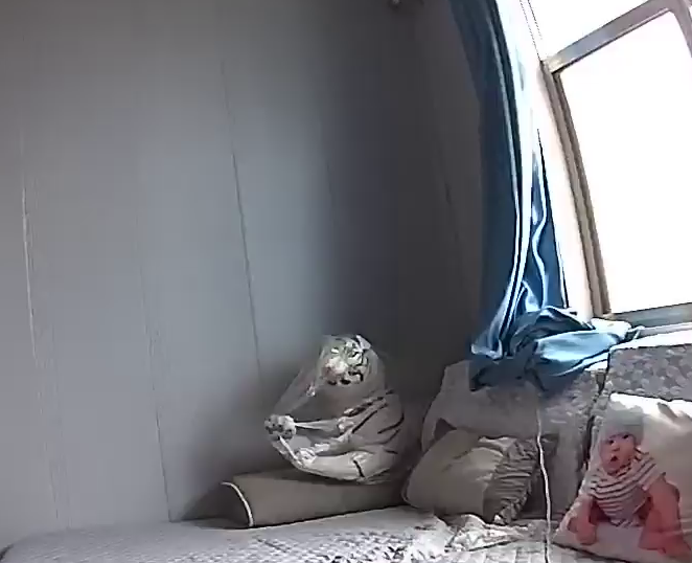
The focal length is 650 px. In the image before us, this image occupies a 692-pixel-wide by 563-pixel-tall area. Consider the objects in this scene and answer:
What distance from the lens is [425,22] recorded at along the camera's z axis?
2966mm

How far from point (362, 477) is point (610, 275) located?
1.201 meters

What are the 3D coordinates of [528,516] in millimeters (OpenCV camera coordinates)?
(529, 626, 1672)

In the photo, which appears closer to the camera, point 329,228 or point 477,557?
point 477,557

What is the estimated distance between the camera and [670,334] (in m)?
1.699

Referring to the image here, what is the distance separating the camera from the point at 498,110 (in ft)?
7.275

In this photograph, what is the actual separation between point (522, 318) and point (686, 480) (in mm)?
934

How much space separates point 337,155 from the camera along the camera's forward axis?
2.720 metres

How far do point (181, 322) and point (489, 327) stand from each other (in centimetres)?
107.6

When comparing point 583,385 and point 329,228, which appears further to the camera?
point 329,228

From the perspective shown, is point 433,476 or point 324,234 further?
point 324,234

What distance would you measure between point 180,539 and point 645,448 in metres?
1.328

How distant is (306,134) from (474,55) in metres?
0.774

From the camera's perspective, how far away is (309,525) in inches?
73.80

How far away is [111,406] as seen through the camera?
2.088 m

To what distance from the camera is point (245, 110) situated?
2.580 meters

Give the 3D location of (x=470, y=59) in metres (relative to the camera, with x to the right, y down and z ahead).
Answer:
(0.494, -0.881, 2.372)

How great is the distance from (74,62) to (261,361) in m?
1.416

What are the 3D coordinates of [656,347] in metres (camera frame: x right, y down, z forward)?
(0.851, 0.128, 1.612)

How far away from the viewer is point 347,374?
2.169 meters

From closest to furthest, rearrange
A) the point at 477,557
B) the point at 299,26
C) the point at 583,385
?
the point at 477,557
the point at 583,385
the point at 299,26

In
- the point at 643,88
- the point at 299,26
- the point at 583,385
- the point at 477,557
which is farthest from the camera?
the point at 299,26

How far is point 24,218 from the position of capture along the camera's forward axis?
208.9cm
